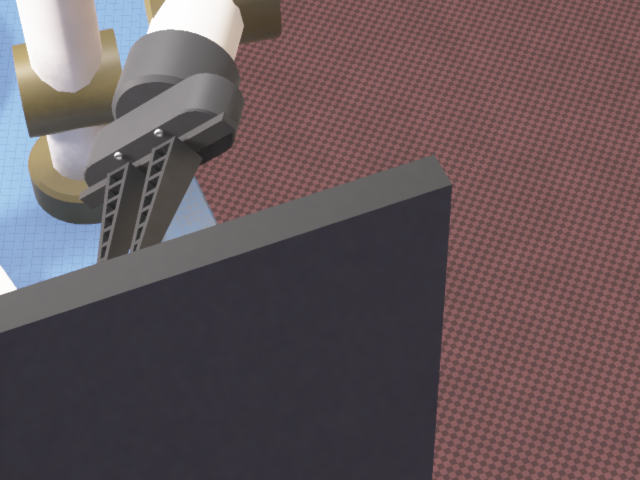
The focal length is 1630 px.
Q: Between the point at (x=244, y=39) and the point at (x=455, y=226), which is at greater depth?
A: the point at (x=455, y=226)
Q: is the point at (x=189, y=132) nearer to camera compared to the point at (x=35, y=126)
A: yes
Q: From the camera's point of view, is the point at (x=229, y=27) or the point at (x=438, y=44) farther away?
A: the point at (x=438, y=44)
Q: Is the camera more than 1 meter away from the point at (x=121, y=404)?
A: no
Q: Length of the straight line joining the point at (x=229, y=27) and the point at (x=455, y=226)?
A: 1.533 meters
